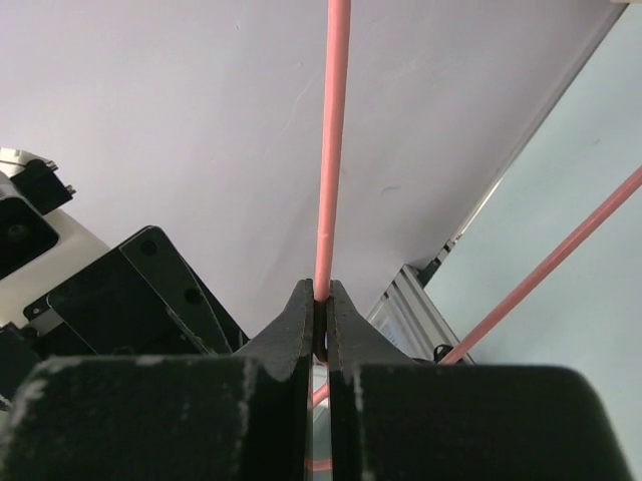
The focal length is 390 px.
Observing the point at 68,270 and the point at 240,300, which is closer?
the point at 68,270

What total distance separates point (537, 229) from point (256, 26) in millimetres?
463

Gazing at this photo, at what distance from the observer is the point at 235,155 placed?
1.951 ft

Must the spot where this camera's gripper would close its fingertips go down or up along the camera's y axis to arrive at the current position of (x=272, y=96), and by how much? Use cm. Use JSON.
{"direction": "up", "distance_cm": 22.8}

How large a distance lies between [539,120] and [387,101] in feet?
0.81

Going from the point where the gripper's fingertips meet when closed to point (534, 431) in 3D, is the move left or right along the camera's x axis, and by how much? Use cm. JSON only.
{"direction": "right", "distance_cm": 1.8}

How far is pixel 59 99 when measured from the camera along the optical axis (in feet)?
1.69

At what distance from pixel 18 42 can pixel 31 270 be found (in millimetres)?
463

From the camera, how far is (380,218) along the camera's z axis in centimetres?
70.1

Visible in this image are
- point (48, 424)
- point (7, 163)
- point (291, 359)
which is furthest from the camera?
point (7, 163)

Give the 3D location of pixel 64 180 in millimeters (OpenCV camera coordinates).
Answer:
(-381, -91, 567)

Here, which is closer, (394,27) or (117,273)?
(117,273)

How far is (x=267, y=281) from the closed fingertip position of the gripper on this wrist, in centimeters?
58.5

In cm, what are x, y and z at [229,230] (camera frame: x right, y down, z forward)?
(-16.1, -2.0, 65.6)

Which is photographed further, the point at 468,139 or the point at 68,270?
the point at 468,139

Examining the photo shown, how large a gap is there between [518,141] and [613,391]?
421 mm

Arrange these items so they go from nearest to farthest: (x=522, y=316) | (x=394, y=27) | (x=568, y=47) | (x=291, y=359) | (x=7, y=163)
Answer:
(x=291, y=359) < (x=7, y=163) < (x=522, y=316) < (x=394, y=27) < (x=568, y=47)

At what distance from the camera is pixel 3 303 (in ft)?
0.56

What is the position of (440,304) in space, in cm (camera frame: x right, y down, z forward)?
(18.6, 9.9, 63.3)

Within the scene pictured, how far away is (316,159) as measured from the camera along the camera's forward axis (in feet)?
2.04

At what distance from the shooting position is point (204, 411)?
0.03 m

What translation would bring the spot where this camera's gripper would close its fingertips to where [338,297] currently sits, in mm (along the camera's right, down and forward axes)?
(5, 0, -30)

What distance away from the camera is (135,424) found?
0.103 feet

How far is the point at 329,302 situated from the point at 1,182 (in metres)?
0.16

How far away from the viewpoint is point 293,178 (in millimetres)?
631

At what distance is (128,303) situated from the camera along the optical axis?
7.48 inches
